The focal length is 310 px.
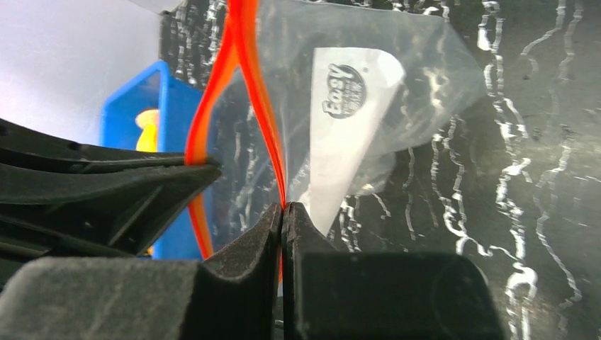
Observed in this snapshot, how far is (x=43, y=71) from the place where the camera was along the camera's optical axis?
65.9 cm

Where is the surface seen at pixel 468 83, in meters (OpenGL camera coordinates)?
(0.178, 0.095, -0.323)

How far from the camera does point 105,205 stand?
0.175 metres

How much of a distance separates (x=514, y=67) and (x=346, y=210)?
238mm

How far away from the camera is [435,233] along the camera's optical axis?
0.331m

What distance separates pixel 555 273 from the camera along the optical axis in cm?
26.4

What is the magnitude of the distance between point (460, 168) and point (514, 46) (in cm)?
13.0

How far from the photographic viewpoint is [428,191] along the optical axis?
340mm

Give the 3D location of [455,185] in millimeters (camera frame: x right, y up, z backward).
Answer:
(163, -13, -322)

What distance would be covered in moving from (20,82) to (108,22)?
0.832ft

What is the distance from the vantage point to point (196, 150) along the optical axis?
196 mm

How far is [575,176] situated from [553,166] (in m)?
0.018

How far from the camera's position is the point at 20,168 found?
5.85 inches

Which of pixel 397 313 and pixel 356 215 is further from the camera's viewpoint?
pixel 356 215

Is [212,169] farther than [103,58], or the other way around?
[103,58]

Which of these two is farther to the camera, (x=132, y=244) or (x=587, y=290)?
(x=587, y=290)

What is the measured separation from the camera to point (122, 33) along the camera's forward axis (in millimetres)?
788

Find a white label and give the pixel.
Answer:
[347, 127]
